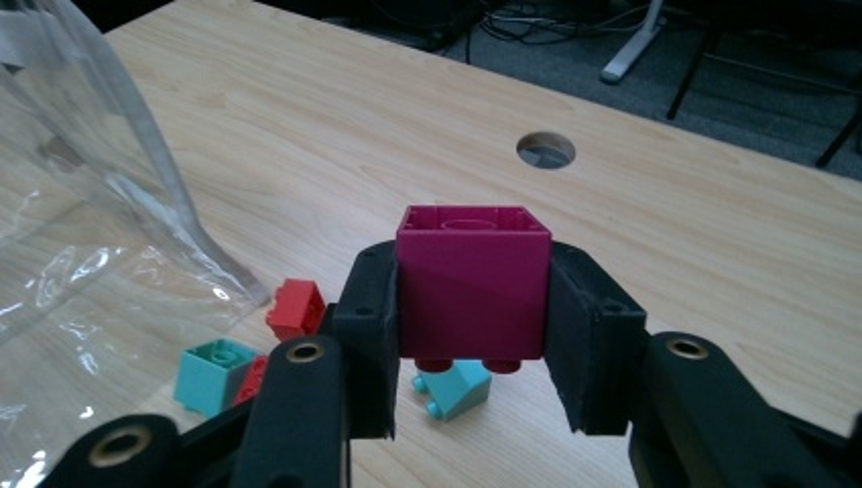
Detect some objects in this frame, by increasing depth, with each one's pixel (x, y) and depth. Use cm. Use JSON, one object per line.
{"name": "teal toy block", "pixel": [464, 385], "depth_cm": 22.3}
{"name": "teal toy block", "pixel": [210, 377], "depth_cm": 23.3}
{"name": "red toy block", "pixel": [299, 308], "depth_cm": 25.3}
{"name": "clear plastic bag", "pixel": [108, 269], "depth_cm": 31.3}

